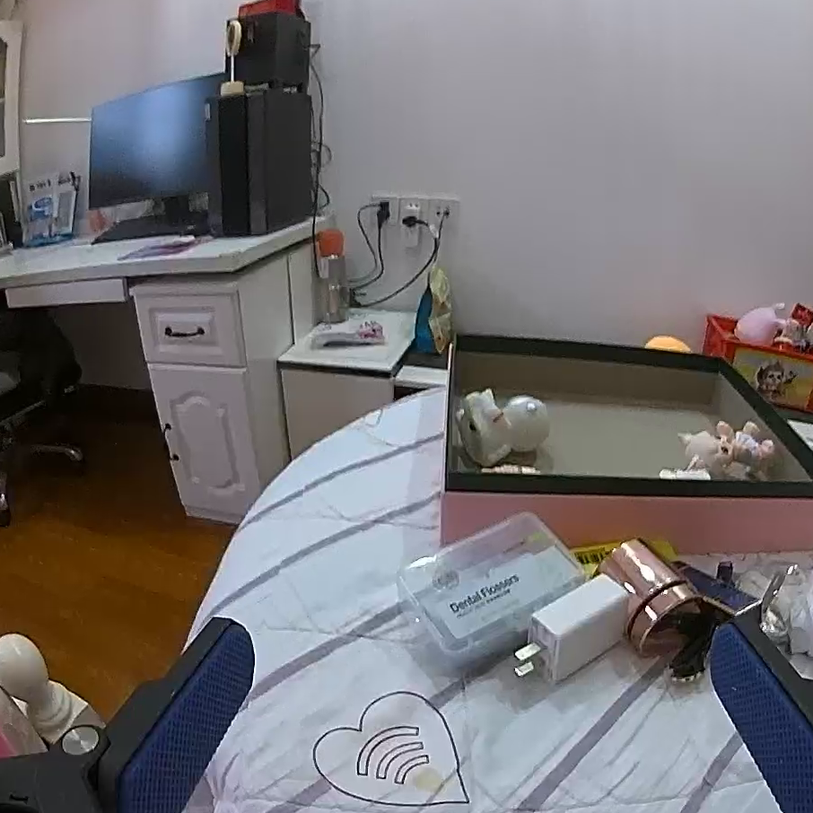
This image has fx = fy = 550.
Query: Is the rose-gold cylinder at pixel (x=647, y=590) the wrong answer to 'which is more to the left in this image, the rose-gold cylinder at pixel (x=647, y=590) or the monitor at pixel (x=157, y=150)?'
Result: yes
Query: In standard image coordinates, is the x value of the white charger at pixel (x=572, y=625) greater than half the image width?
Result: yes
Query: When swapping the rose-gold cylinder at pixel (x=647, y=590) and the white figurine at pixel (x=500, y=423), which object travels toward the left of the frame: the rose-gold cylinder at pixel (x=647, y=590) or the white figurine at pixel (x=500, y=423)?
Result: the rose-gold cylinder
Query: If only the left half of the picture were blacked out, would the small doll at pixel (x=728, y=446) be mostly blacked out too?
Result: no
Query: Someone behind the camera is looking at the white figurine at pixel (x=500, y=423). Which way should they turn their head to see the small doll at pixel (x=728, y=446), left or right?
Result: right
Query: Is the pixel column number of the monitor at pixel (x=157, y=150) lower than that of the image's centre column?
Result: yes
